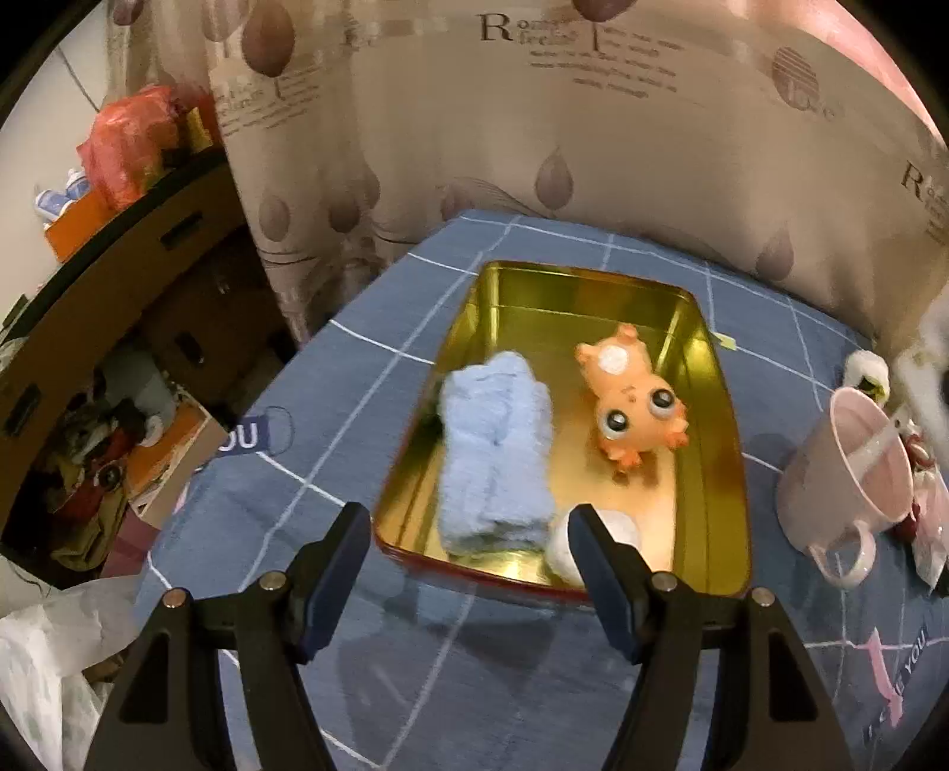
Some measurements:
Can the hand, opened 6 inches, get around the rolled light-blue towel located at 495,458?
Yes.

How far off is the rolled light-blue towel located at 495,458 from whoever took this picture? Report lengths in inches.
Roughly 7 inches.

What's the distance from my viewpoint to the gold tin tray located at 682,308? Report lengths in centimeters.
That's 25 centimeters.

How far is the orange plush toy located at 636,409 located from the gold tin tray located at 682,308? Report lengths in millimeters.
Best guess: 133 millimeters.

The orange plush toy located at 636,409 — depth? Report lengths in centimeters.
19 centimeters or so.

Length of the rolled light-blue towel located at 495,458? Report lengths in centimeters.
Maybe 11 centimeters.

